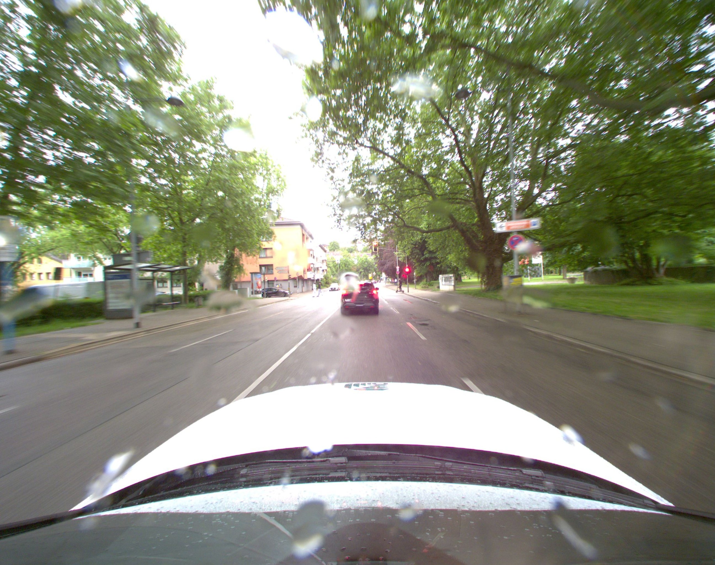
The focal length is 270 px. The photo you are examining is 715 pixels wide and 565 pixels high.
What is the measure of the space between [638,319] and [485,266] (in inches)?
522

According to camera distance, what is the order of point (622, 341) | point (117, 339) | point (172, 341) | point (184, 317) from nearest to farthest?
point (622, 341)
point (172, 341)
point (117, 339)
point (184, 317)

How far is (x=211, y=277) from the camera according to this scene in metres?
49.7

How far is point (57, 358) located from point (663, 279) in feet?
116

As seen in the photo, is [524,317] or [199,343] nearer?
[199,343]

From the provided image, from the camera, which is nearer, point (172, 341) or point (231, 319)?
point (172, 341)

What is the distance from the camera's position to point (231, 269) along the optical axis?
2822cm

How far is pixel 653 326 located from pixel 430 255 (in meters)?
37.0

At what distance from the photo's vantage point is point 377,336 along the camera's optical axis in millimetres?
7352

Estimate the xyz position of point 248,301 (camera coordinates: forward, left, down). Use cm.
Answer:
(2372, 1009, 182)

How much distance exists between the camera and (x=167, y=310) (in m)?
17.8

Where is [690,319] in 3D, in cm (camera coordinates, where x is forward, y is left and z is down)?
(681, -835, 97)

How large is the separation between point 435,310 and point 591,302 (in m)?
6.40

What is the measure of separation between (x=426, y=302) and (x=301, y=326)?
38.9 feet

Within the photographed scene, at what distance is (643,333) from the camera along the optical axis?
625 centimetres

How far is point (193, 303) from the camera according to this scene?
22758 millimetres

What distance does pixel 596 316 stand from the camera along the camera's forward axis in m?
8.79

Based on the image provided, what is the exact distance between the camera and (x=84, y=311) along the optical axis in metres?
13.9

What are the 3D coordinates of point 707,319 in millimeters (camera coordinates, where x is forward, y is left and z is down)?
(6691, -8617, 940)

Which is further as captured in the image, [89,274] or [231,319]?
[89,274]

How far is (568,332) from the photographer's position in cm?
692

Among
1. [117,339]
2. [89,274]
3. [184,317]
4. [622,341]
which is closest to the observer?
[622,341]

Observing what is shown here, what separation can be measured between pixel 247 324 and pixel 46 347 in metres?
5.37
